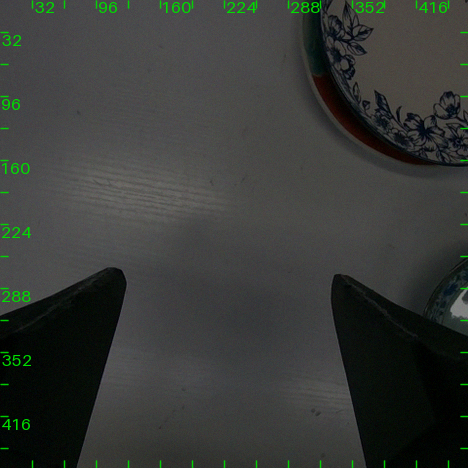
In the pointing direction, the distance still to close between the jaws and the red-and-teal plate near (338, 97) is one hundred eighty-seven millimetres.
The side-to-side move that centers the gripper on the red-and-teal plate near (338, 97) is eighty millimetres to the right.
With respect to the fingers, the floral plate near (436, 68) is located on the right.
